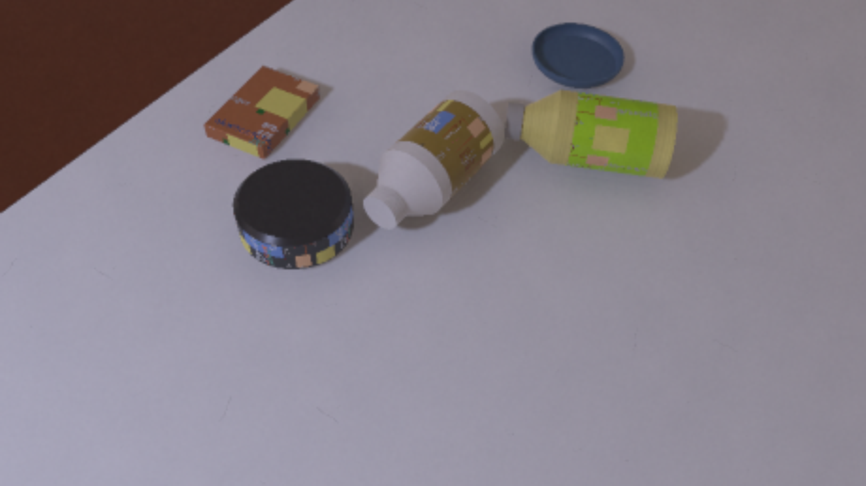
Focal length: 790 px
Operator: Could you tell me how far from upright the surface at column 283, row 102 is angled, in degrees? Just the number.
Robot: 90
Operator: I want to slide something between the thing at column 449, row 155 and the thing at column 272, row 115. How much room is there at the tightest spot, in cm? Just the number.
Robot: 9.9
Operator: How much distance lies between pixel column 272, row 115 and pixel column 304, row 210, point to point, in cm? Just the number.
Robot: 12.7
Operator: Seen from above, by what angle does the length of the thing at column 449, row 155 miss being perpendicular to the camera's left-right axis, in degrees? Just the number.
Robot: 34
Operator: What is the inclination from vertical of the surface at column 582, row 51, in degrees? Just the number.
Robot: 90
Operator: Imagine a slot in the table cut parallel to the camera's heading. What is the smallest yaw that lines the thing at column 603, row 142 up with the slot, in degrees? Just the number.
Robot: 83
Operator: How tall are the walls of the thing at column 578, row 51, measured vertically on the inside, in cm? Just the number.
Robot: 1.0
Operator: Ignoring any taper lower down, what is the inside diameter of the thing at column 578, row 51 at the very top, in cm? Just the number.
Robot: 8.2
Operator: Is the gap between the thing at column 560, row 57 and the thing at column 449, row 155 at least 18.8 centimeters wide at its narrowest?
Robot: No
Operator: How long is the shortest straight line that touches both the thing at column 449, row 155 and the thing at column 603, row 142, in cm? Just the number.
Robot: 0.6
